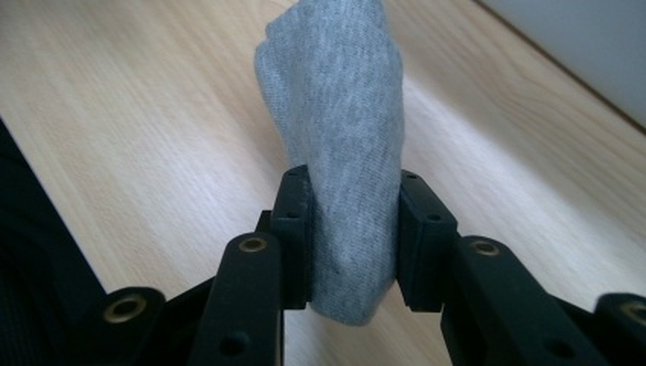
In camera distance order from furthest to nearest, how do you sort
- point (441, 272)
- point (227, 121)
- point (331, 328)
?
point (227, 121) > point (331, 328) > point (441, 272)

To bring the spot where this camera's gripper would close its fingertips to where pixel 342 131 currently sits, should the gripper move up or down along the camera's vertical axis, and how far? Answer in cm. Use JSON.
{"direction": "up", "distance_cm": 1.9}

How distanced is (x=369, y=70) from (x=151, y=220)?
12.1 cm

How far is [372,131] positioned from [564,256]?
10.4cm

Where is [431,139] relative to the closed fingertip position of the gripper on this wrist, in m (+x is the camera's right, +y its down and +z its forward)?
(0.038, -0.025, 0.030)

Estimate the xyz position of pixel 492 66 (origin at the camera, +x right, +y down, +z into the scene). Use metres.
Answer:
(0.075, -0.051, 0.144)

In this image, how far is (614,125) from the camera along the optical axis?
0.134 metres

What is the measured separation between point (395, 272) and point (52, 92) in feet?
0.619

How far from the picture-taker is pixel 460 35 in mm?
148

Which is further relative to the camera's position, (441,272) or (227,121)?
(227,121)

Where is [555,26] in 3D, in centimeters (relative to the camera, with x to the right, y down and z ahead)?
(8.9, -6.0, 12.6)

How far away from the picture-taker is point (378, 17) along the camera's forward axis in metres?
0.080

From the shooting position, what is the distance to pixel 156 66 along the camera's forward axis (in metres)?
0.163

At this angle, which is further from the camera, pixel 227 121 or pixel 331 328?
pixel 227 121

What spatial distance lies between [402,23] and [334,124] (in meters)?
0.099

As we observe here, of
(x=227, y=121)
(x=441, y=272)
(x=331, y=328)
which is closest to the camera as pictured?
(x=441, y=272)

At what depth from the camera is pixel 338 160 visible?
3.23 inches

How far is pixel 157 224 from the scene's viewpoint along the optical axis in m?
0.149

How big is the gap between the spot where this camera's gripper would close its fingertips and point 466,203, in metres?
0.056

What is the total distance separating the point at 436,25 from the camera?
5.93 inches

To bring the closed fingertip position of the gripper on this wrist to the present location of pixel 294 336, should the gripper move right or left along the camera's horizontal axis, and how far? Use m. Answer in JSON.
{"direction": "left", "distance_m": 0.020}

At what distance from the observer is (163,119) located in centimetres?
15.7

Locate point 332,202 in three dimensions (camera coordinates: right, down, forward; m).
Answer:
(0.003, 0.005, 0.083)

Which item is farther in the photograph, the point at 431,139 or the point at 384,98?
the point at 431,139

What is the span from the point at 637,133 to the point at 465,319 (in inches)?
5.10

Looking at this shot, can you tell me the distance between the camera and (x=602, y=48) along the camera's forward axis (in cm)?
11.7

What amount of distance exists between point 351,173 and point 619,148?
0.409 ft
